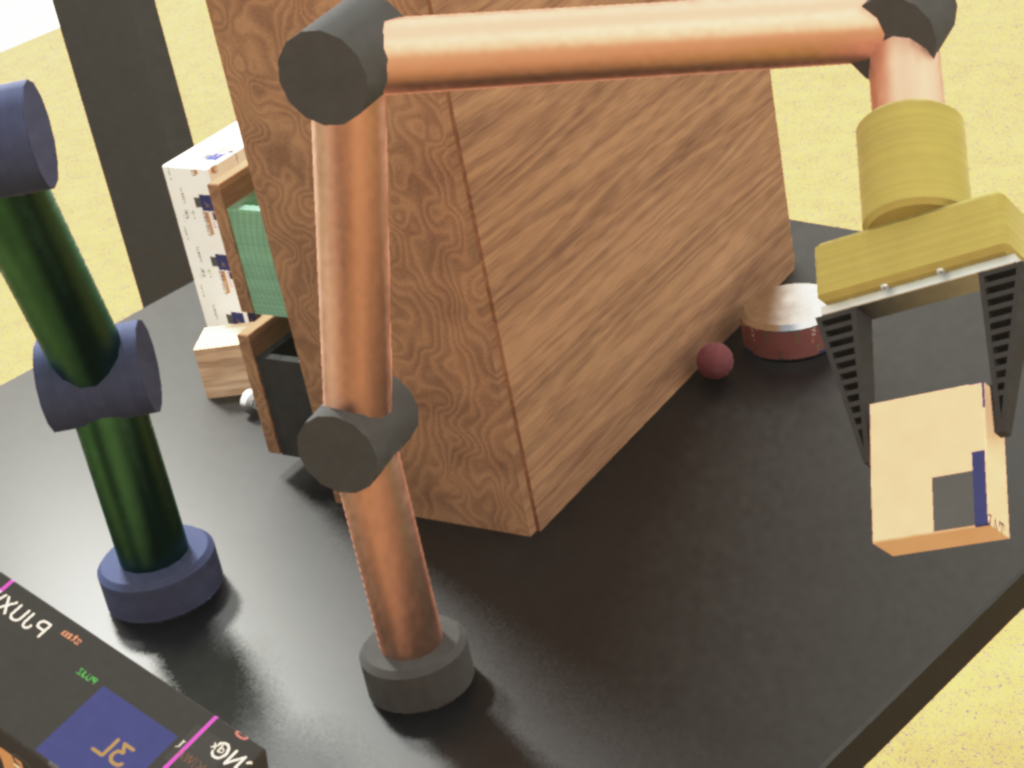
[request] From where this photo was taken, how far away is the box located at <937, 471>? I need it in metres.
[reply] The camera depth at the box located at <937, 471> is 1.05m.
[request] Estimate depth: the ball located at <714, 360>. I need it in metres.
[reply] The ball located at <714, 360> is at a depth of 1.60m.
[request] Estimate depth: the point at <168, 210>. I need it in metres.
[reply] The range from the camera to the point at <168, 210> is 3.23m.
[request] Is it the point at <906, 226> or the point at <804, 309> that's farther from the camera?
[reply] Of the point at <906, 226> and the point at <804, 309>, the more distant from the viewpoint is the point at <804, 309>.
